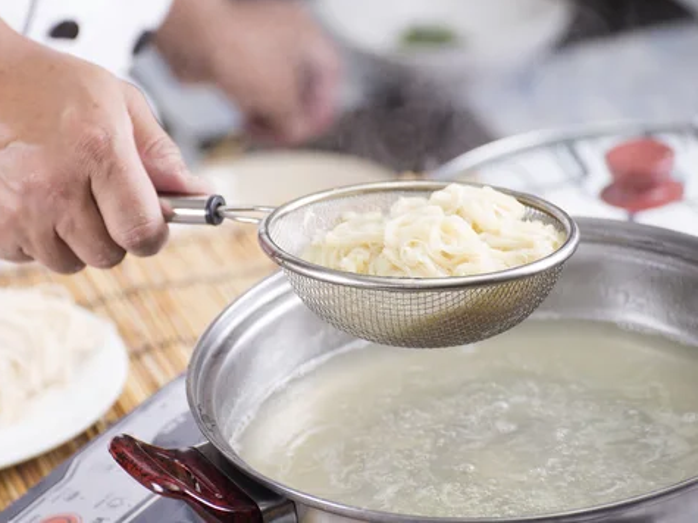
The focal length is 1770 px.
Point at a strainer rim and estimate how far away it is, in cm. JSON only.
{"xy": [416, 284], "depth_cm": 71.9}
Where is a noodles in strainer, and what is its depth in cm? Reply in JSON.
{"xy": [438, 237], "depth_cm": 74.7}
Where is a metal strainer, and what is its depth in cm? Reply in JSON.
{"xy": [394, 296], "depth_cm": 73.4}
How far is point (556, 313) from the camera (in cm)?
84.2
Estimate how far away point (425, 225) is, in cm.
75.2
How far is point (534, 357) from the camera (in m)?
0.814
